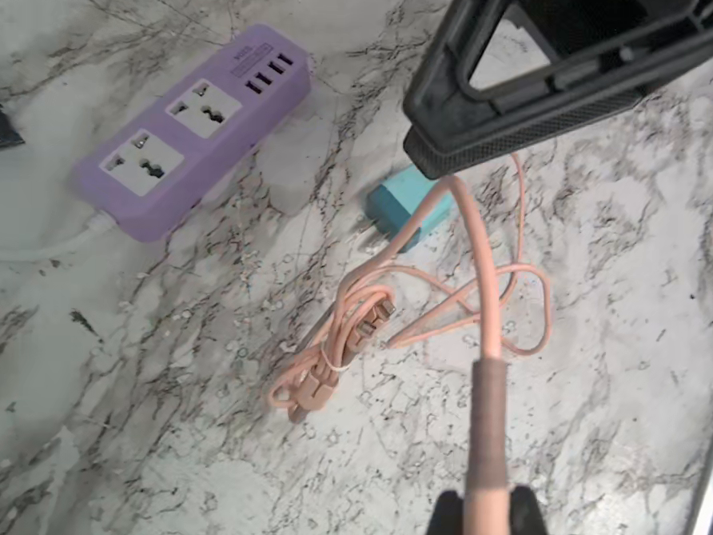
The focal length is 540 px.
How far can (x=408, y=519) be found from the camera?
307 millimetres

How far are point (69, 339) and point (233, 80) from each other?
6.73 inches

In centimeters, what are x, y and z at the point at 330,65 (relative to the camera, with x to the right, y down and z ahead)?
(-1.7, -14.7, 41.8)

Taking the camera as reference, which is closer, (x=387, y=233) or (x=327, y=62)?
(x=387, y=233)

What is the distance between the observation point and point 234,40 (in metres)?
0.384

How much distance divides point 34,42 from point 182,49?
0.092 meters

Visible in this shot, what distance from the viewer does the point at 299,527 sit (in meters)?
0.306

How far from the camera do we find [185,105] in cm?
36.5

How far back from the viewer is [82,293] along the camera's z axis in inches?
13.76

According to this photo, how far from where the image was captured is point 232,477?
31.5 centimetres

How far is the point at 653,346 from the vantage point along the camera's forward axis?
1.125 feet

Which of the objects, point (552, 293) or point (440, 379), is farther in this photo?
point (552, 293)

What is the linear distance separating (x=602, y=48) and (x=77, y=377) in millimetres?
317

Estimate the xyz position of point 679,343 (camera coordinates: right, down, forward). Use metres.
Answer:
(0.226, 0.051, 0.344)

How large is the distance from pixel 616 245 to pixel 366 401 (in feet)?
0.681

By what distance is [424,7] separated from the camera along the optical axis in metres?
0.445

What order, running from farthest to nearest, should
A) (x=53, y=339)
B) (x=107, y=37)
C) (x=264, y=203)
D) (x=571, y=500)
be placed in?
(x=107, y=37) → (x=264, y=203) → (x=53, y=339) → (x=571, y=500)

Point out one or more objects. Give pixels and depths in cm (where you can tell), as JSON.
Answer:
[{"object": "pink cable", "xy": [487, 302]}, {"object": "teal charger", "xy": [405, 211]}, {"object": "purple power strip", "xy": [193, 132], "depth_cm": 35.6}]
